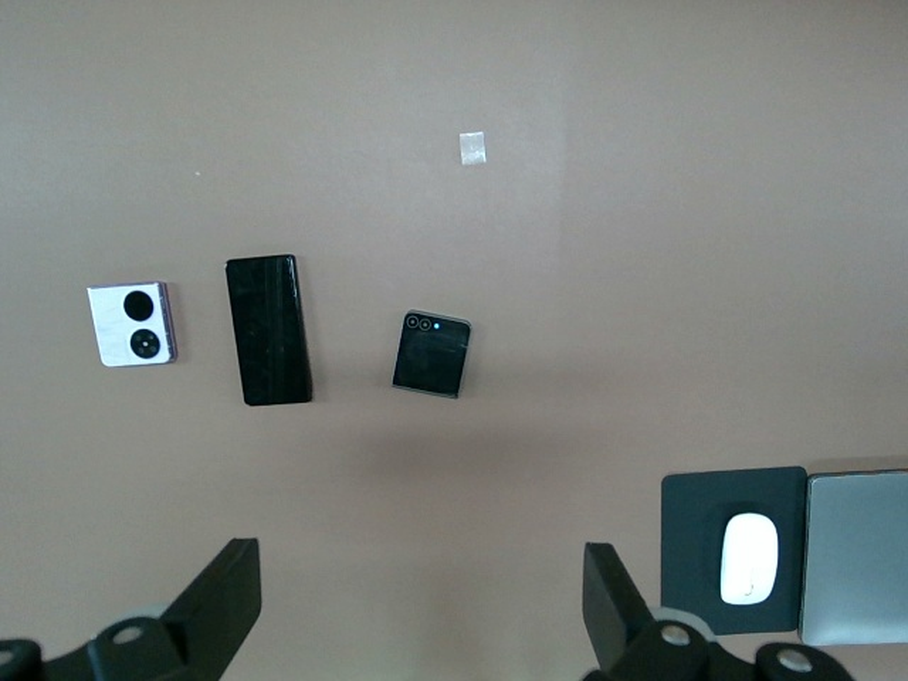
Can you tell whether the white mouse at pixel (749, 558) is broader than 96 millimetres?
no
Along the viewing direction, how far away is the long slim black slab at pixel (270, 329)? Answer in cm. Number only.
57.2
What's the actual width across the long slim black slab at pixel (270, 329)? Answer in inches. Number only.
3.0
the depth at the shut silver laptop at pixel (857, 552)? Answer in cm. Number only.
61.2
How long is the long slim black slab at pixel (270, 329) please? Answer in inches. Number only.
6.1
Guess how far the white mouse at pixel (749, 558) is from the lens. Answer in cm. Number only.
61.1
